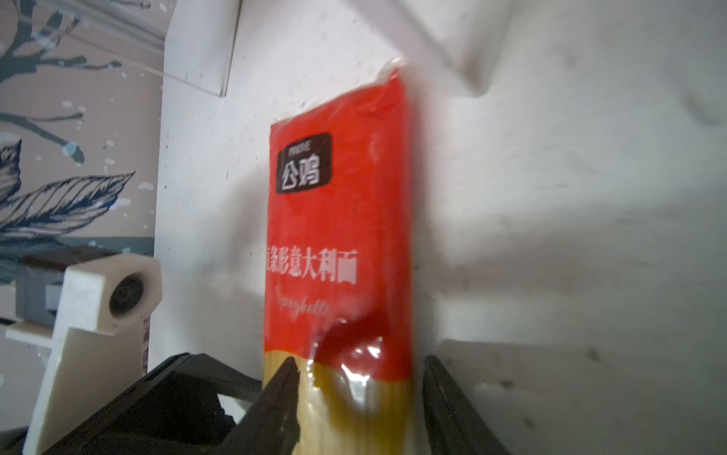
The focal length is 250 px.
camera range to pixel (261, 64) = 8 inches.
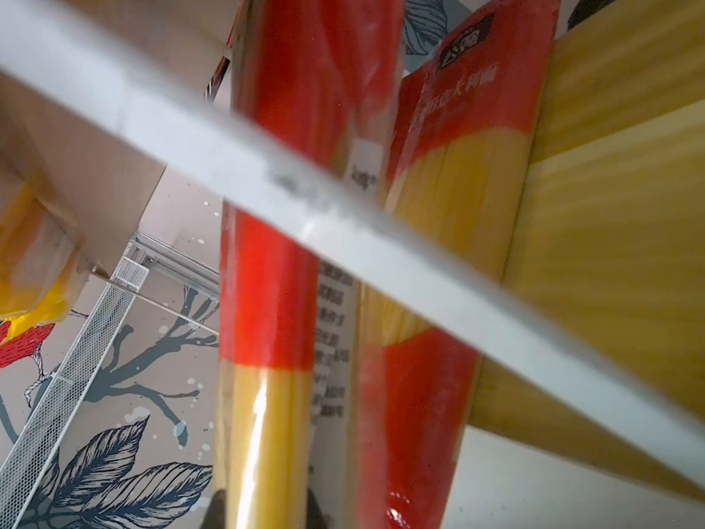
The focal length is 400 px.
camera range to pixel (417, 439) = 7 inches.
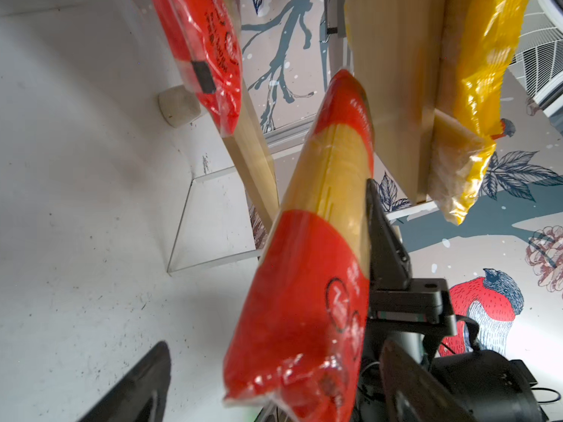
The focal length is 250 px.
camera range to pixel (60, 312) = 8 inches.
